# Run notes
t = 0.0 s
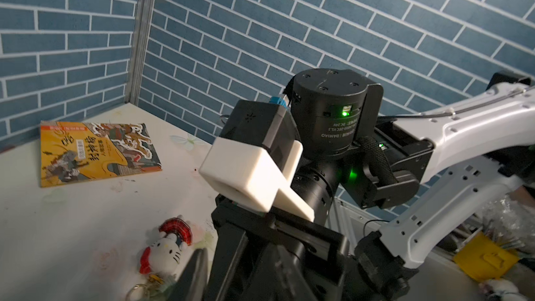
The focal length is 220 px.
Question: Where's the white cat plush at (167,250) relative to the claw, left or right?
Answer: left

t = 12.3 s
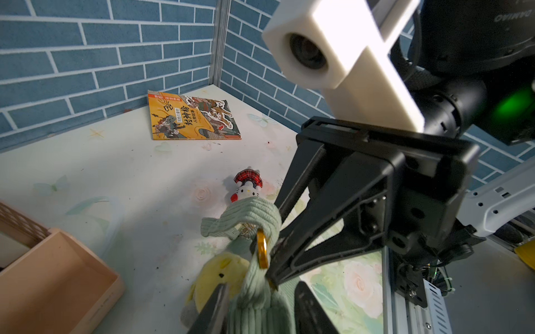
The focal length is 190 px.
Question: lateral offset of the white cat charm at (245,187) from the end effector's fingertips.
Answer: left by 0.03m

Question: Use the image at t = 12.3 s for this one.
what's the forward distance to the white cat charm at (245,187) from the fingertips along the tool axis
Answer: 0.27m

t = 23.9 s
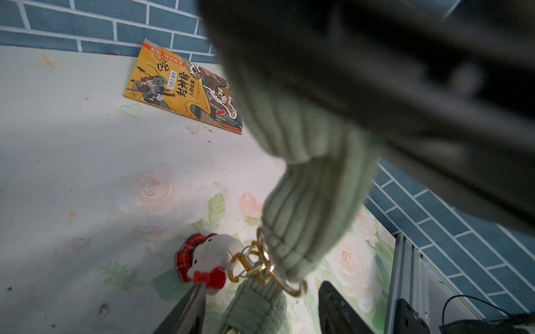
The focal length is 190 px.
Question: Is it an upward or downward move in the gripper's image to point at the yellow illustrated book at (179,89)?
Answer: up

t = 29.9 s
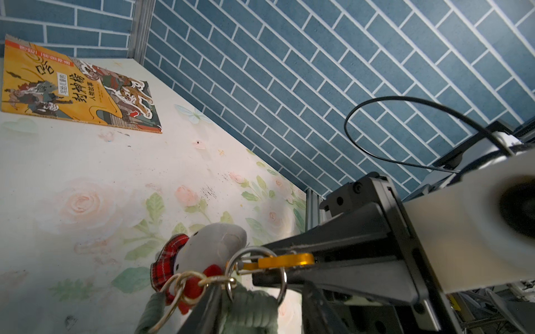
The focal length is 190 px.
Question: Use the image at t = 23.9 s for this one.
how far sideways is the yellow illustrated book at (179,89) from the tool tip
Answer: left by 0.17m

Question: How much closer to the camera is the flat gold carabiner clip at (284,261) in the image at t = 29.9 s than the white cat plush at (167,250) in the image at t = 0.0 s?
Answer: 0.27m

